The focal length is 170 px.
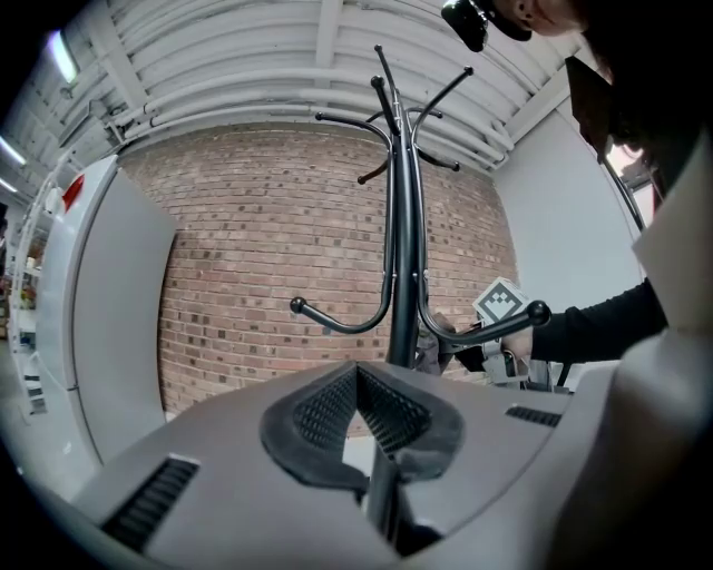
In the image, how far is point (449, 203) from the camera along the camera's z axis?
1162 mm

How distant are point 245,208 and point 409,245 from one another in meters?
1.018

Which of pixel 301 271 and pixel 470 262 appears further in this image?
pixel 470 262

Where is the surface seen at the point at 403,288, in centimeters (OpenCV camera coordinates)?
(5.8, 0.8, 19.5)

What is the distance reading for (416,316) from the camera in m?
0.189

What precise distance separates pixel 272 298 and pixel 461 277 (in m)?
1.184

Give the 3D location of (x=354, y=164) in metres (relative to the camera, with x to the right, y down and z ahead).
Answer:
(-0.001, -0.827, 1.039)

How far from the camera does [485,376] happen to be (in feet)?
3.109

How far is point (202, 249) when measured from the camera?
744mm

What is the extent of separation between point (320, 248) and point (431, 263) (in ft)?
2.260

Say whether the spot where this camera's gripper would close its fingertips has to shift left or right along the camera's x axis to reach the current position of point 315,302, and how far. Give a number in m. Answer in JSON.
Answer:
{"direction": "left", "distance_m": 0.204}

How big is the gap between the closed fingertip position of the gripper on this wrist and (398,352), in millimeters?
87

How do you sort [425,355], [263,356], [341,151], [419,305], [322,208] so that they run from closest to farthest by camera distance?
[419,305], [425,355], [263,356], [322,208], [341,151]

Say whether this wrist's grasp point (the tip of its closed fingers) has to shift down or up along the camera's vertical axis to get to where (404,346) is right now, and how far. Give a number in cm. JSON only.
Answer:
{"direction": "down", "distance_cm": 2.1}

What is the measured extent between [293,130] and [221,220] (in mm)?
909

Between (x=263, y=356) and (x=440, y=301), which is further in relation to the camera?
(x=440, y=301)

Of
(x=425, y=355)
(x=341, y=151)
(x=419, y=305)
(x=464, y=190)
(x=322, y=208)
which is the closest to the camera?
(x=419, y=305)

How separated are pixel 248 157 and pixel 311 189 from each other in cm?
55.9

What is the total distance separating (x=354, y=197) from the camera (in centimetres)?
98.2

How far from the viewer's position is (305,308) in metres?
0.203

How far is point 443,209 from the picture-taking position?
44.53 inches

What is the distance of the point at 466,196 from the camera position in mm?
1238

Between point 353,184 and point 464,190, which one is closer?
point 353,184

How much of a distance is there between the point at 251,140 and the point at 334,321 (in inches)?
60.07

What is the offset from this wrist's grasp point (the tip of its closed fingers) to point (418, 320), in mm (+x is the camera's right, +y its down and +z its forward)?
(68, -7, 82)

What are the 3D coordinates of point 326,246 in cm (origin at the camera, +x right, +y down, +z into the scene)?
(-15.1, -19.1, 89.0)

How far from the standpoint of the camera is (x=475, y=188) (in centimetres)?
130.4
